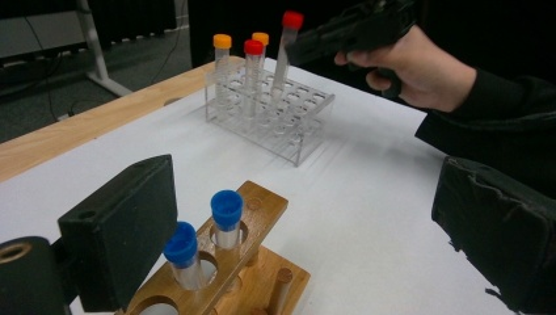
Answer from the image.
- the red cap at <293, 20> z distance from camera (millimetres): 308
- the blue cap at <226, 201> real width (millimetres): 15
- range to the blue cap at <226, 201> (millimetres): 147
